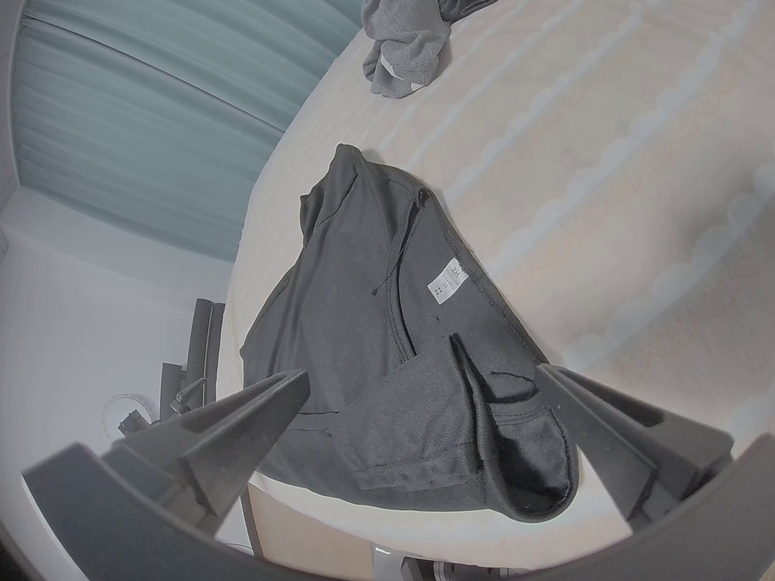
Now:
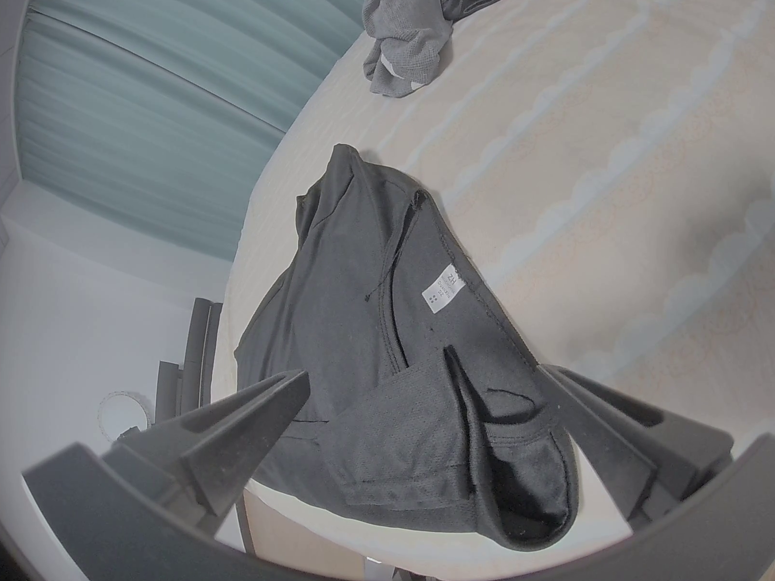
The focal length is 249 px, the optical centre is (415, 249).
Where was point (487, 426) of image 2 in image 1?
[492, 406]
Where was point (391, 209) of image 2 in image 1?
[395, 207]
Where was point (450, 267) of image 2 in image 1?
[453, 261]
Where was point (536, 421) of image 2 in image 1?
[537, 398]
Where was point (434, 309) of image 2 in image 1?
[439, 300]
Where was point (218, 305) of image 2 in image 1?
[219, 305]
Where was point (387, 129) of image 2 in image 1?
[388, 130]
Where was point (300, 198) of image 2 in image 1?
[303, 198]
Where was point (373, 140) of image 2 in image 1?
[375, 140]
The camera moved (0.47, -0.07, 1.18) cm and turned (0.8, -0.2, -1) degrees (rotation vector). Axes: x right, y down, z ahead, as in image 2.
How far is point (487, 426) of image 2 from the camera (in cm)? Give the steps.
Same point in image 1: (492, 406)
Lens distortion: too large to triangulate
Depth ≈ 11.1 cm
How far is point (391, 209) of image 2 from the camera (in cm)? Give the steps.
Same point in image 1: (395, 207)
Lens distortion: small
Corrected for the turn = (395, 207) rotated by (-0.8, 0.2, 1) degrees = (397, 210)
Parallax in x = 397 - 391 = 6 px, too small to triangulate
Depth ≈ 23.3 cm
